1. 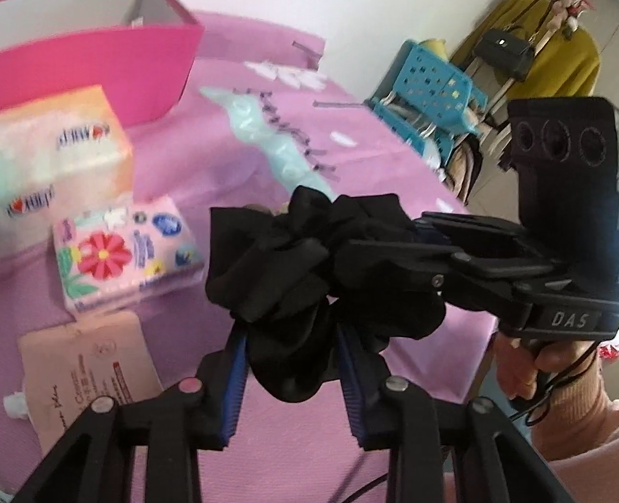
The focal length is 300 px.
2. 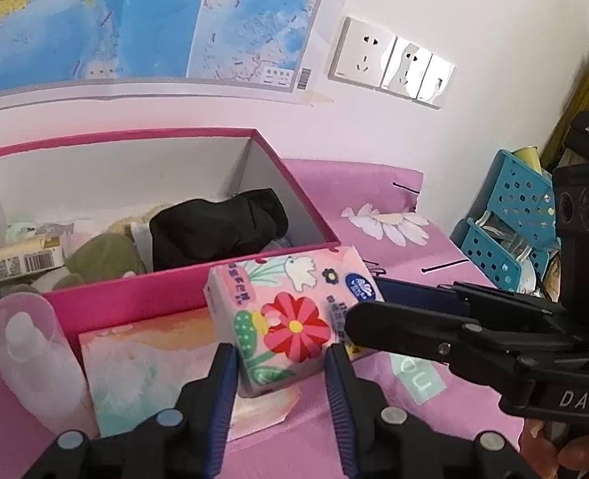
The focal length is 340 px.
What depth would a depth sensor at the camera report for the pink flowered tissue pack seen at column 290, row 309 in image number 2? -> 12.6 cm
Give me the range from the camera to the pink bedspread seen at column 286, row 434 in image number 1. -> 13.3 cm
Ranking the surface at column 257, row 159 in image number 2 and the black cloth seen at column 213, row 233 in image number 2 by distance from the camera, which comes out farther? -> the surface at column 257, row 159 in image number 2
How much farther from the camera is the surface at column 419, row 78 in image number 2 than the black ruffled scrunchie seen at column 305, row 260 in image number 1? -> 34.3 cm
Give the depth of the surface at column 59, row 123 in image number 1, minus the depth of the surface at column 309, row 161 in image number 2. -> -34.3 cm
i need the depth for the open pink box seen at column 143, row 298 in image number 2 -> 18.5 cm
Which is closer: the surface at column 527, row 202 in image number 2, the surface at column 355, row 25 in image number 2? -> the surface at column 355, row 25 in image number 2
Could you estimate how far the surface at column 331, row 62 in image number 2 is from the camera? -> 37.0 cm
